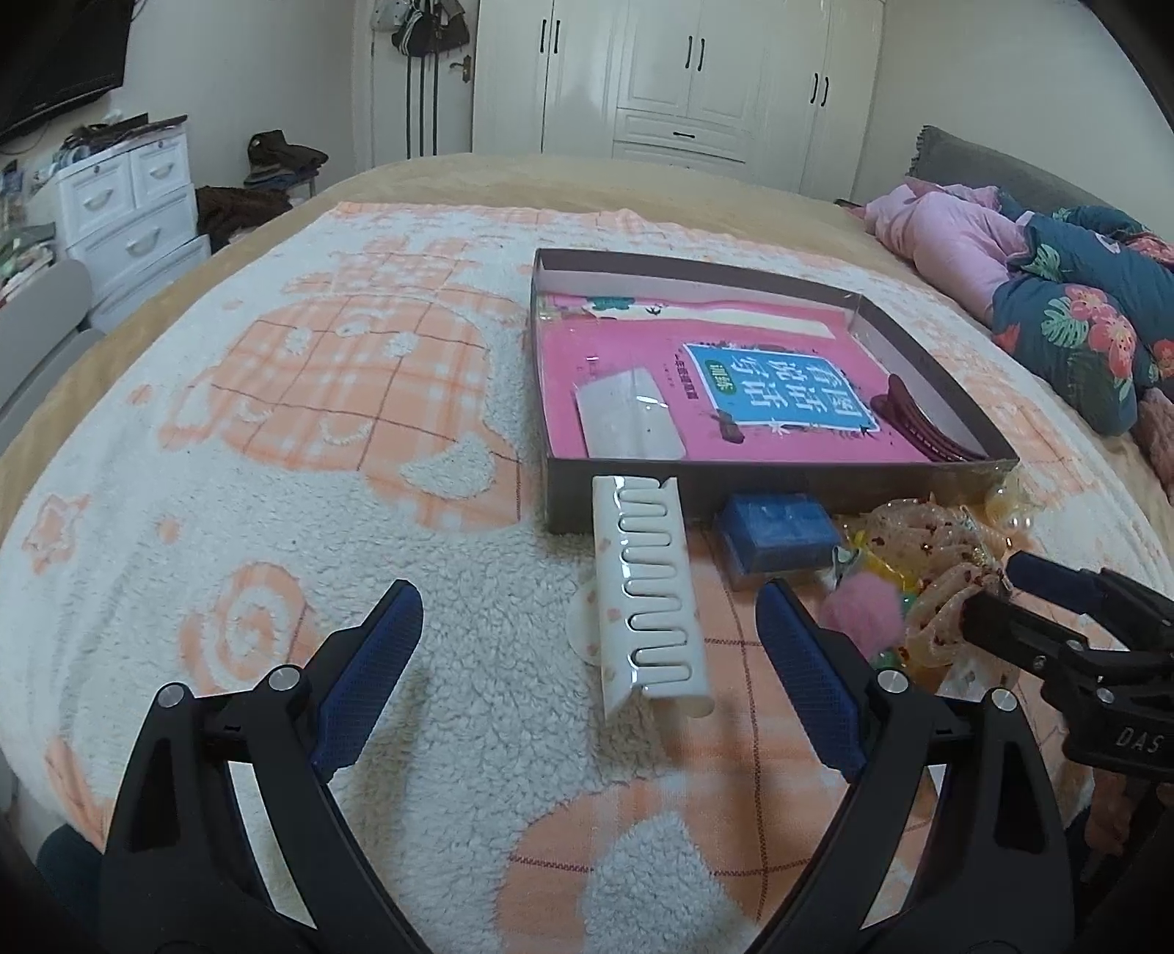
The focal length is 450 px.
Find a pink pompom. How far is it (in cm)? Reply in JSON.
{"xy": [861, 616], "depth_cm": 11.9}
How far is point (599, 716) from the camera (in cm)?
11.9
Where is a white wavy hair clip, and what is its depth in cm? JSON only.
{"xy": [650, 594], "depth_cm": 11.5}
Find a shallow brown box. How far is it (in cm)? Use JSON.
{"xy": [624, 484], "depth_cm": 13.7}
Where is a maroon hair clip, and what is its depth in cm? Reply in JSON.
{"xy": [921, 425], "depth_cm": 24.6}
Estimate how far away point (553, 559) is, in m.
0.161
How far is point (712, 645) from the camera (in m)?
0.140
